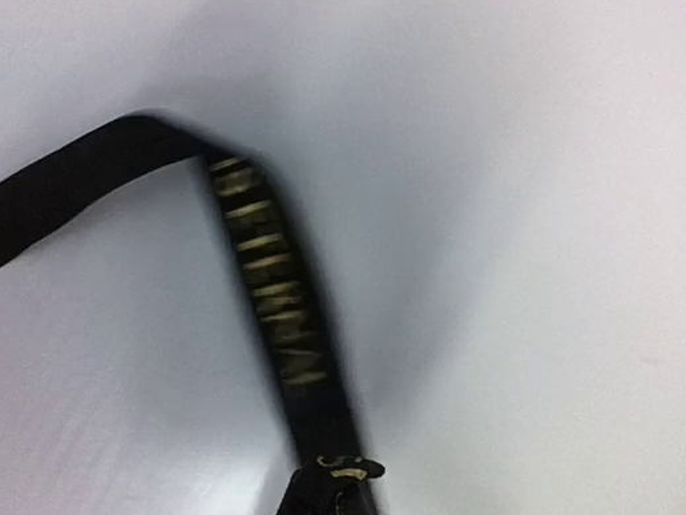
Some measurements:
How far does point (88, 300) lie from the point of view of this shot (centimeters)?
about 12.9 centimeters

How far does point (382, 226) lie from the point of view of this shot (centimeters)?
about 15.1 centimeters

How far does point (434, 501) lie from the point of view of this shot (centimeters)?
about 15.3 centimeters

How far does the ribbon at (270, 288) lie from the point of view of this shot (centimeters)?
about 14.0 centimeters

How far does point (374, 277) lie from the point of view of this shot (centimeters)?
about 15.0 centimeters

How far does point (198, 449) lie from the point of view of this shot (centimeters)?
about 13.6 centimeters

